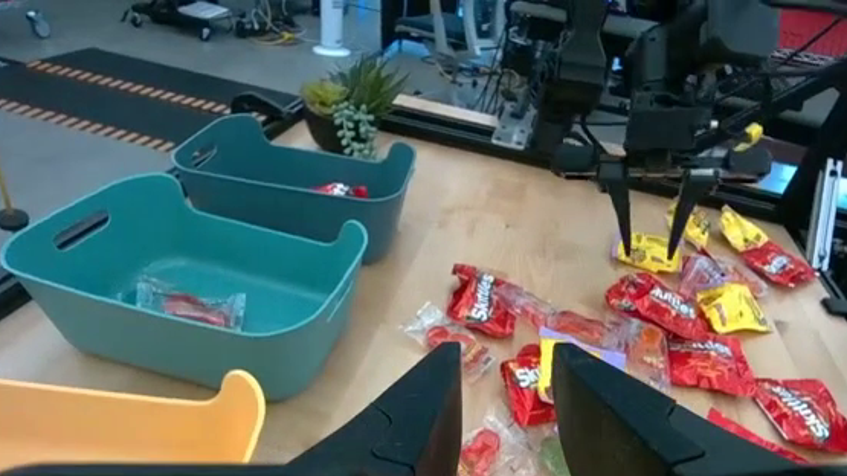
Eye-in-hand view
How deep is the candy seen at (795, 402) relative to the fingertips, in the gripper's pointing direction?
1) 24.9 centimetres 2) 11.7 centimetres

1) 24.9 centimetres

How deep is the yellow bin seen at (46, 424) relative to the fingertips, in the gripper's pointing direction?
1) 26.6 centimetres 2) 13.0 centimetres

2) 13.0 centimetres

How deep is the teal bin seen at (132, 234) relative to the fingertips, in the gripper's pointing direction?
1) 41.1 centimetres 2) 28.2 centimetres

2) 28.2 centimetres

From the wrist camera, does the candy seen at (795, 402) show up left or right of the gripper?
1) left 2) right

2) right

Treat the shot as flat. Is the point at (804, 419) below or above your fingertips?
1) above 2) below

2) below

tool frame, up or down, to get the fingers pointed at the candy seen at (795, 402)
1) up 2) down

2) down

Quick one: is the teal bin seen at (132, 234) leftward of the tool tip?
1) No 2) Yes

2) Yes

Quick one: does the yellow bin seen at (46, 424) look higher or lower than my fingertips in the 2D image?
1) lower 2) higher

1) lower

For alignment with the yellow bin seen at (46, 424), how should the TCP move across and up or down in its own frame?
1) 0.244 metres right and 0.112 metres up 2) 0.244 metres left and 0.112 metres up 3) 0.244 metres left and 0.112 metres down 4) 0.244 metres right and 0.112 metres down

3) 0.244 metres left and 0.112 metres down

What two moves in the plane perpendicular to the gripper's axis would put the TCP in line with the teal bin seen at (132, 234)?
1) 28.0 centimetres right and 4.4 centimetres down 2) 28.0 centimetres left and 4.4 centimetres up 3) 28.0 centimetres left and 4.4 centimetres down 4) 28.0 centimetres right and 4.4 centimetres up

3) 28.0 centimetres left and 4.4 centimetres down

